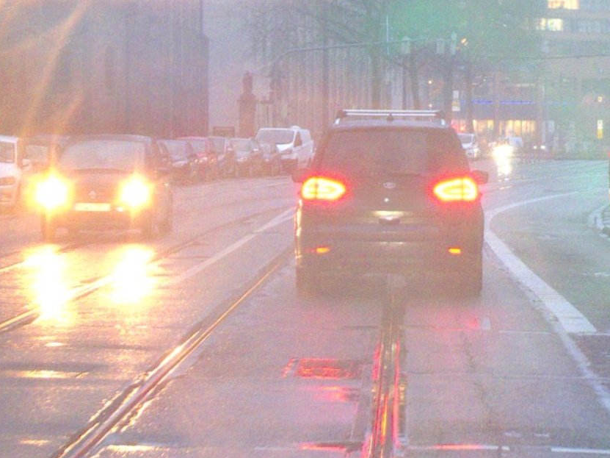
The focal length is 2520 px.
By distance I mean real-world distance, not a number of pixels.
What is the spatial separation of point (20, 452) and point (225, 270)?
16.7 m

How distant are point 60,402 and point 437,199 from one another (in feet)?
31.5

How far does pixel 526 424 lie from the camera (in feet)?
44.5

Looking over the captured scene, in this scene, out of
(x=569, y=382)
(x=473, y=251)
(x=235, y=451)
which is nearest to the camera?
(x=235, y=451)

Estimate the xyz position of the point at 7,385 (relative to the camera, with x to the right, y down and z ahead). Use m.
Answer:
(-1.78, 0.93, 15.26)

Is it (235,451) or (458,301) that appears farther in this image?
(458,301)

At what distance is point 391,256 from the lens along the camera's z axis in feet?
77.7

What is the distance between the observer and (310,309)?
77.7 feet

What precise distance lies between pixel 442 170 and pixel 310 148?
50.0 inches

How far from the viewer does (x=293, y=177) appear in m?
23.9

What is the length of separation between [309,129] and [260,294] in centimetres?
162

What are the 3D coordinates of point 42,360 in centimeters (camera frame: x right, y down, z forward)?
(-175, 87, 1702)

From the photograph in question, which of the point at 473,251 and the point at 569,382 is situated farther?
the point at 473,251

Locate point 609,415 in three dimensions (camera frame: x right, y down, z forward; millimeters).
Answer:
(1705, 1038, 14048)

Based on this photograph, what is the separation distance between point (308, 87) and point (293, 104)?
0.69 ft

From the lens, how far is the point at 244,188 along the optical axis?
23806mm

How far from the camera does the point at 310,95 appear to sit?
2388cm

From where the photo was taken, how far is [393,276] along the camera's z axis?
23936 millimetres

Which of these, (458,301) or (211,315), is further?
(458,301)

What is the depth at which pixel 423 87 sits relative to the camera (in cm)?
2366

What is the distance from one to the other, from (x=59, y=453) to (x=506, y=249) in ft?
39.8

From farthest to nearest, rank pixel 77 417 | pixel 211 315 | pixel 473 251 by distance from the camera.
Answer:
pixel 473 251 > pixel 211 315 > pixel 77 417

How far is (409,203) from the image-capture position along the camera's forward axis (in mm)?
23698
